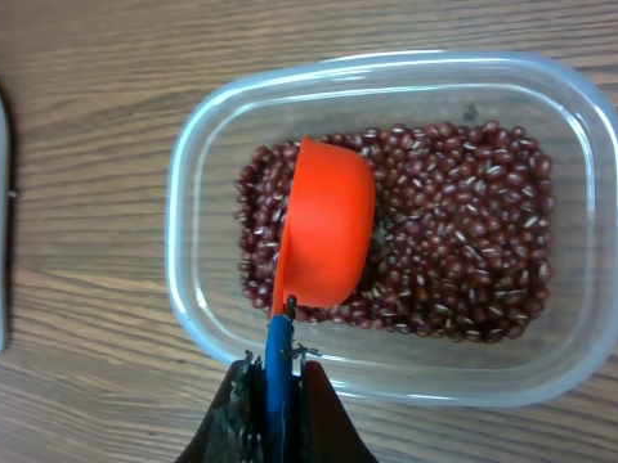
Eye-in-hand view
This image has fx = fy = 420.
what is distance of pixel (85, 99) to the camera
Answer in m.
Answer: 0.275m.
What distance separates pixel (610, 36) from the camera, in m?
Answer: 0.191m.
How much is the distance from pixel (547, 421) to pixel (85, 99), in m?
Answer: 0.324m.
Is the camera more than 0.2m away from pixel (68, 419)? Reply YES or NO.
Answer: YES.
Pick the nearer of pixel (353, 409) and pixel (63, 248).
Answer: Pixel (353, 409).
